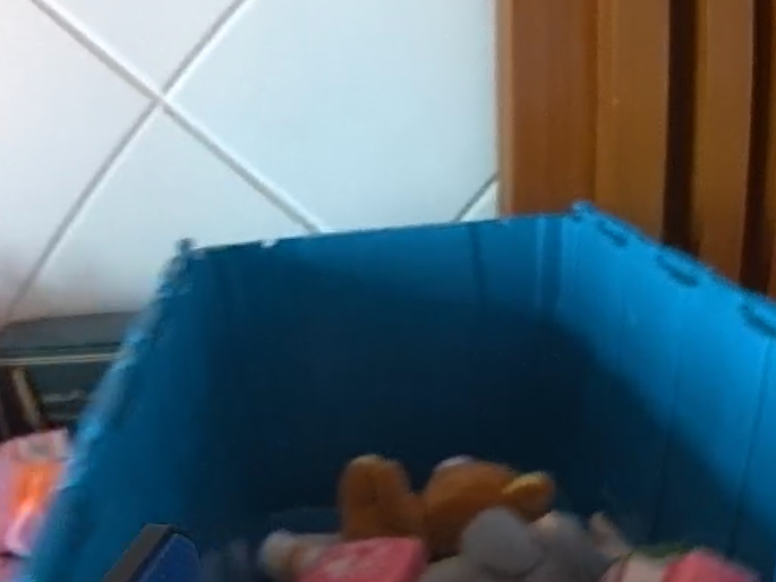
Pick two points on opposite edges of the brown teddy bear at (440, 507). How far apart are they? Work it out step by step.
Physical size ≈ 17.7 cm
Edges: (339, 505), (548, 510)
Size in the image = √((548 − 339)² + (510 − 505)²) = 209 px
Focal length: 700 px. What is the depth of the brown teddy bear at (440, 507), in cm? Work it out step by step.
Depth = focal length × physical size / size in the image = 700 × 17.7 / 209 = 59.3 cm
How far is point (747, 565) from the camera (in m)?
0.42
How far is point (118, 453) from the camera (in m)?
0.28
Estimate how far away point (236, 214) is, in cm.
84.3
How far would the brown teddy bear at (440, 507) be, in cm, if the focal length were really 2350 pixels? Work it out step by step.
Depth = focal length × physical size / size in the image = 2350 × 17.7 / 209 = 199.0 cm
